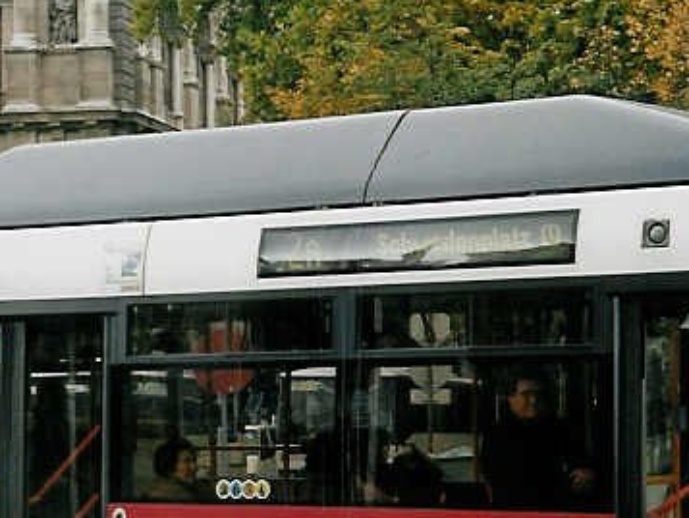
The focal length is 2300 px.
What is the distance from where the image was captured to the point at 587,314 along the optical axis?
10.5 metres

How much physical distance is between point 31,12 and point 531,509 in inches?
2359

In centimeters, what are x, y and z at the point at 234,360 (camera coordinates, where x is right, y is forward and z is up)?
(-55, 1159, -51)

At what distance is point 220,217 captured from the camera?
1189cm

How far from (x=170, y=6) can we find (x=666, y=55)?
2357 cm

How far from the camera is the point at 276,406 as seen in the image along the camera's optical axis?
11429 millimetres

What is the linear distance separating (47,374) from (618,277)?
11.4 feet

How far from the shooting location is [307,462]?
11.3 metres

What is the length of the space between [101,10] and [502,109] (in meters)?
58.0

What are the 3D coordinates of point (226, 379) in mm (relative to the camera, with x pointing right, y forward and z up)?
(-594, 11615, -609)

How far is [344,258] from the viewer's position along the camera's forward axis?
1129 centimetres

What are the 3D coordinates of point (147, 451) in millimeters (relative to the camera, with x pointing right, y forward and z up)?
(-1019, 11887, -994)

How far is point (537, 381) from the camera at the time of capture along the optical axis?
10583 mm

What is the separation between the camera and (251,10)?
46.4m

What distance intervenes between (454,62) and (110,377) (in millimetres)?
20818

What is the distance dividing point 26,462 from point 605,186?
11.8ft

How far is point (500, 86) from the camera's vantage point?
31388 mm

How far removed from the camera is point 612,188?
1070cm
